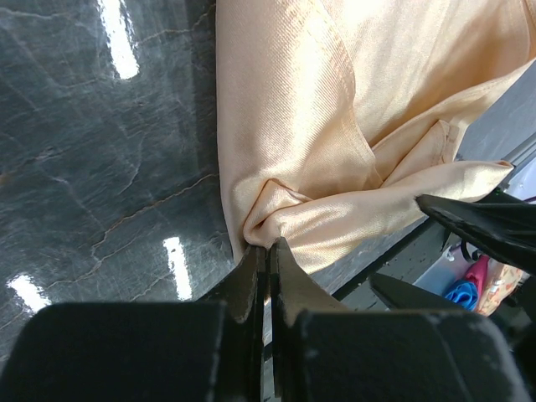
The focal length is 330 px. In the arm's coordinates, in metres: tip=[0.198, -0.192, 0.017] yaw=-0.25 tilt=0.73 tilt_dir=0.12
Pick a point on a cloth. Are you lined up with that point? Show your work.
Cloth: pixel (350, 100)
Going straight down, the gripper lands at: (251, 228)
Error right in the image ≈ 0.051 m
Error up in the image ≈ 0.053 m
Image right, in the arm's axes = (cos(yaw), sin(yaw)) = (cos(-0.25), sin(-0.25)) = (0.969, -0.247)
Image up, in the arm's axes = (-sin(yaw), cos(yaw)) = (0.247, 0.969)
Move = error right × image right + error up × image up = 0.051 × (0.969, -0.247) + 0.053 × (0.247, 0.969) = (0.063, 0.039) m
New position = tip + move = (0.198, -0.192) + (0.063, 0.039) = (0.261, -0.153) m
Distance to move = √(0.063² + 0.039²) = 0.074 m
Lined up (within 0.02 m)? 0.074 ≥ 0.02, so no
